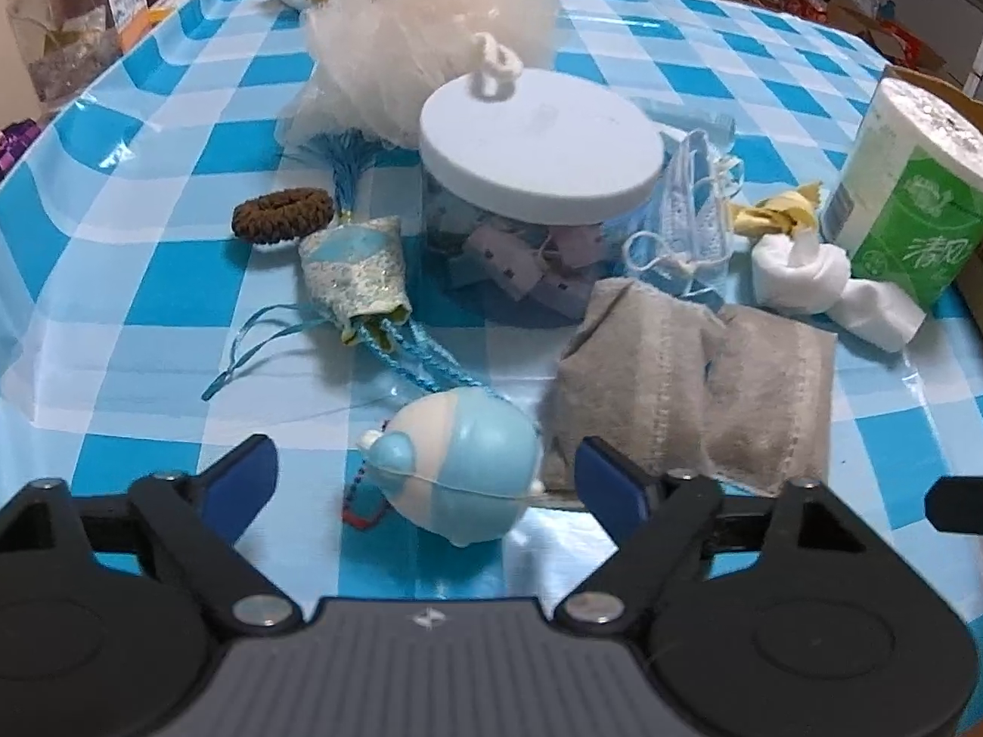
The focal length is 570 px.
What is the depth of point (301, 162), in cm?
31.3
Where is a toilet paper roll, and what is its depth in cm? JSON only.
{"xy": [894, 220], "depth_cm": 21.8}
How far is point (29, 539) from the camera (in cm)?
7.4
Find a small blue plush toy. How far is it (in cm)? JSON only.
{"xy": [454, 462], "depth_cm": 15.1}
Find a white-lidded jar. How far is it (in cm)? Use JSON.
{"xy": [541, 169], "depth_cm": 19.1}
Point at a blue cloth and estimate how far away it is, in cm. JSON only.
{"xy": [66, 343], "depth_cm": 22.6}
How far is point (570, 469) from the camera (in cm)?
18.2
